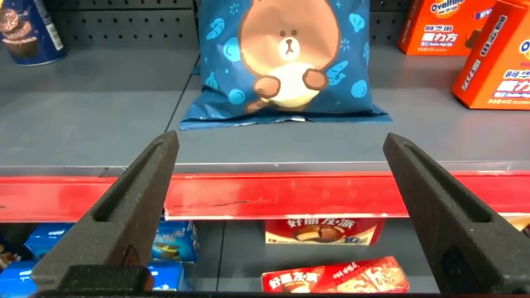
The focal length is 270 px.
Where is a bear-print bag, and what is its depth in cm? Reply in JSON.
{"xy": [286, 46], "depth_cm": 22.8}
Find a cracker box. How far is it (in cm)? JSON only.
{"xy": [492, 84], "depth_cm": 27.1}
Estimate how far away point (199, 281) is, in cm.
54.9
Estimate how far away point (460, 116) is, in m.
0.283
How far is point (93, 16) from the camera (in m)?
0.435
